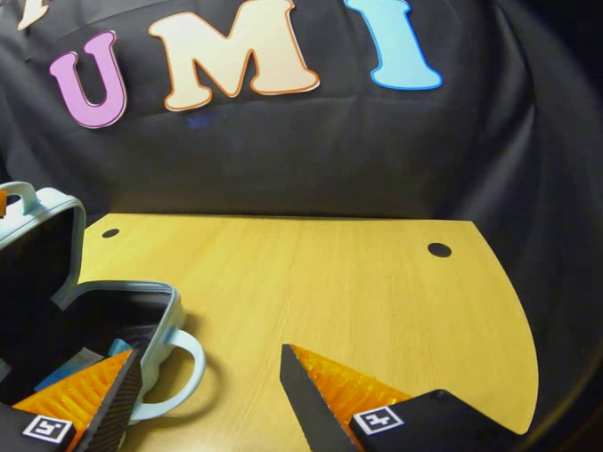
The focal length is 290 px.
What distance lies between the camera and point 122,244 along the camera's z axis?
25.09 inches

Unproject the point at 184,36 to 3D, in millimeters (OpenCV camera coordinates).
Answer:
(-232, -534, 522)

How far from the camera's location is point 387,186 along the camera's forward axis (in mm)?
717

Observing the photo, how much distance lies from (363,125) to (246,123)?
0.28 metres

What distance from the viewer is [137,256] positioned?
59.0cm

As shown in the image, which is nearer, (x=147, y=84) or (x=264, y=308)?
(x=264, y=308)

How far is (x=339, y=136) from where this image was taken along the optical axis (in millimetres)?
660

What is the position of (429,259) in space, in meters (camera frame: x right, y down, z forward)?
(0.293, 0.078, 0.598)

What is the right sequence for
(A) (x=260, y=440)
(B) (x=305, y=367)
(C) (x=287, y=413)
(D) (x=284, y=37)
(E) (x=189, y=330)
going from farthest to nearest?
(D) (x=284, y=37) > (E) (x=189, y=330) > (C) (x=287, y=413) > (A) (x=260, y=440) > (B) (x=305, y=367)

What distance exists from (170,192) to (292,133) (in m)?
0.39

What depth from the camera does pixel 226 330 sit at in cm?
41.9

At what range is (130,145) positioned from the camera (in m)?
0.65

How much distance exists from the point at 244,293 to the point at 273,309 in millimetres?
70

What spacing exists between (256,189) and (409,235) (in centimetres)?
40.9

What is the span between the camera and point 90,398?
68 millimetres

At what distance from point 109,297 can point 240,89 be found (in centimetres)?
58.7

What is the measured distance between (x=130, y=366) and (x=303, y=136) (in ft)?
2.12

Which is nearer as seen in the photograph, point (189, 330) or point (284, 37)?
point (189, 330)

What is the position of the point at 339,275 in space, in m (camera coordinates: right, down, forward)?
(0.079, 0.107, 0.556)

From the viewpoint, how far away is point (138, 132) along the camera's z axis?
634 mm

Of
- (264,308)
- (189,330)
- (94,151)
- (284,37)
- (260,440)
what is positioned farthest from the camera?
(94,151)

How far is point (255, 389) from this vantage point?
32.7 centimetres

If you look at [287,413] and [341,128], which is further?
[341,128]
